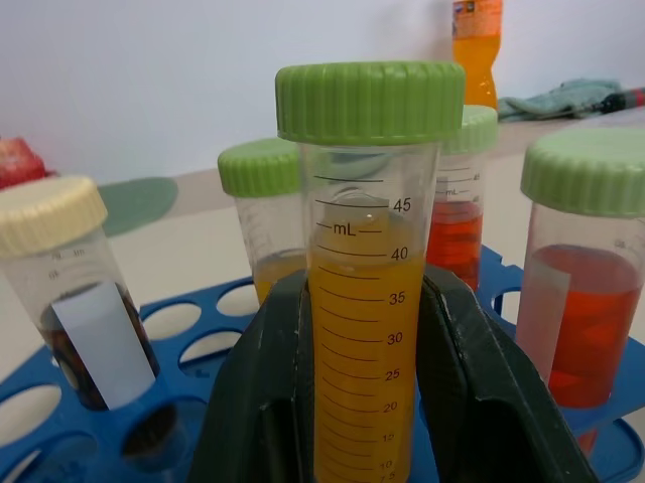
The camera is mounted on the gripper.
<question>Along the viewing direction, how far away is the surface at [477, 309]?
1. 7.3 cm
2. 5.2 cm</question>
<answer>1</answer>
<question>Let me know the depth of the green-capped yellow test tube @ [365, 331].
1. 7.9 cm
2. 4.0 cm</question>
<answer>1</answer>
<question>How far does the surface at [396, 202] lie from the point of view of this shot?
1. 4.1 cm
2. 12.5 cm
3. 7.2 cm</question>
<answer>3</answer>
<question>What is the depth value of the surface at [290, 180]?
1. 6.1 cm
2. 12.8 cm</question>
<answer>2</answer>
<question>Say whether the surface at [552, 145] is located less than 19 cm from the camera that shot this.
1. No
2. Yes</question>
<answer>2</answer>
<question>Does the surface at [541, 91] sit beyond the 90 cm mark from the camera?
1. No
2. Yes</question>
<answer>1</answer>
